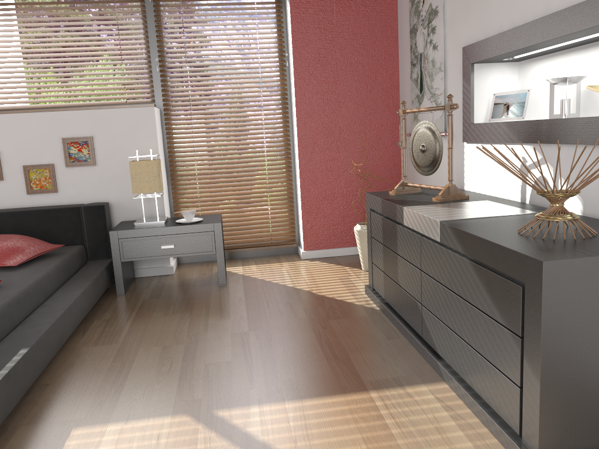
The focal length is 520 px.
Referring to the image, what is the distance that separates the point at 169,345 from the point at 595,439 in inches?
70.0

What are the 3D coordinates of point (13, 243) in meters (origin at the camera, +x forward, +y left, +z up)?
(2.99, 1.65, -0.11)

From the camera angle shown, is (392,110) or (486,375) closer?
(486,375)

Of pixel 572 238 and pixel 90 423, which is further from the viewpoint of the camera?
pixel 90 423

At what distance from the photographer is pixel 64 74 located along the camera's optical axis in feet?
12.3

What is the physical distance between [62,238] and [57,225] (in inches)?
3.8

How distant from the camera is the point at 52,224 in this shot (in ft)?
11.3

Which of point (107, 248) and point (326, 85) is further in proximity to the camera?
point (326, 85)

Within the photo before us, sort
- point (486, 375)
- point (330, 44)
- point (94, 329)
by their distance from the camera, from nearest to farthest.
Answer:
point (486, 375) < point (94, 329) < point (330, 44)

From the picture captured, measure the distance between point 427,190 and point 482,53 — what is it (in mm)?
759

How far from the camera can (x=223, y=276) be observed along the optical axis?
341 centimetres

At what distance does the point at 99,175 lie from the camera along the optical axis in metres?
3.62

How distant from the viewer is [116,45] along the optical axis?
3811mm

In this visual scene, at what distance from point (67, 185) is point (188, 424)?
239 centimetres

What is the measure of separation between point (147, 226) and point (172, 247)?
8.9 inches

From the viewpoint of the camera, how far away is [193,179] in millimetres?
3981

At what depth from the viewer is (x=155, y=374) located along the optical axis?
2.18 meters

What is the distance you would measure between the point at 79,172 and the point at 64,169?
102 millimetres

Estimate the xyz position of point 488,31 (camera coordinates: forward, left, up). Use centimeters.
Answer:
(257, -94, 96)

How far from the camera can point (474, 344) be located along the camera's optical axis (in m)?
1.74

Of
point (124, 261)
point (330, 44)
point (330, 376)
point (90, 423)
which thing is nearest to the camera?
point (90, 423)

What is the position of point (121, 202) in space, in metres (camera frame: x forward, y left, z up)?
(3.67, 1.26, 0.16)

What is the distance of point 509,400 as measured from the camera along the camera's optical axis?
1.54m
